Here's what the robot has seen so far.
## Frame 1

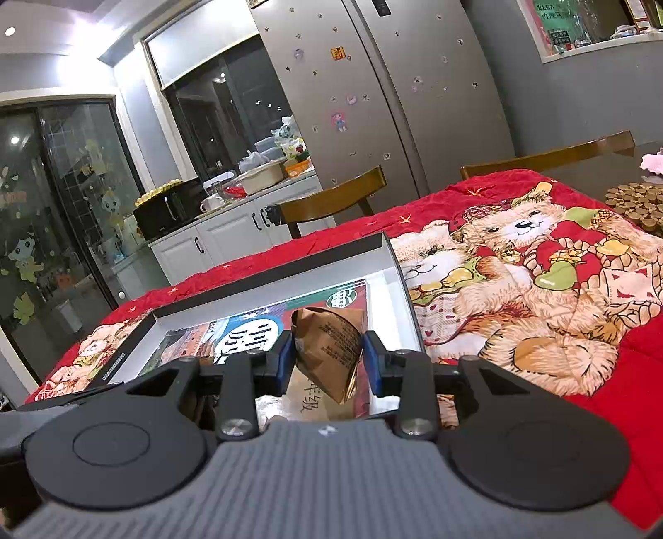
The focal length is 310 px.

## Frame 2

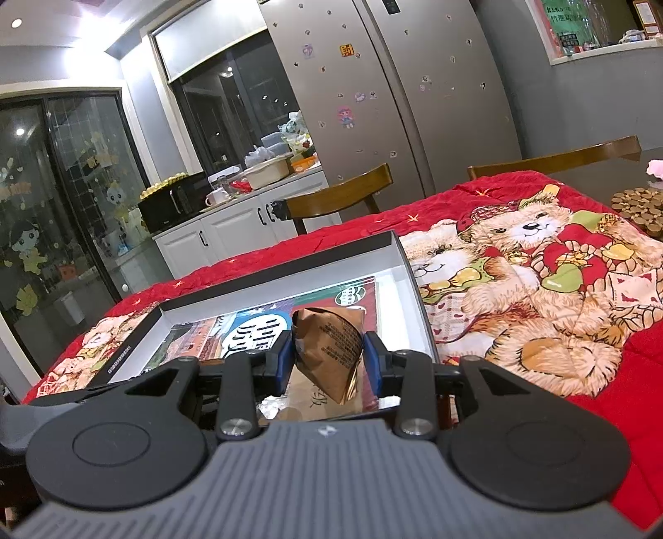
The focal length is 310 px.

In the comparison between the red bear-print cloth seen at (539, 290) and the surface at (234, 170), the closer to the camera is the red bear-print cloth seen at (539, 290).
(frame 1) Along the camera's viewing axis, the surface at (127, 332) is 47 centimetres out.
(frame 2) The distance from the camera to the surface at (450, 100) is 111 centimetres.
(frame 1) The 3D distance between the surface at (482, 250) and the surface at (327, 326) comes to 21 centimetres.
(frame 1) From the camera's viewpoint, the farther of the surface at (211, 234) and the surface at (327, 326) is the surface at (211, 234).
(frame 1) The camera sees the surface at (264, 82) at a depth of 189 centimetres.
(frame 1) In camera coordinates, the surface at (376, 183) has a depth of 99 centimetres.
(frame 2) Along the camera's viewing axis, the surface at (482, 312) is 20 centimetres out.
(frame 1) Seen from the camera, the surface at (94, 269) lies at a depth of 155 centimetres.
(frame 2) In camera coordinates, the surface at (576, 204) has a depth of 26 centimetres.
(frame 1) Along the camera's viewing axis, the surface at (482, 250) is 27 centimetres out.
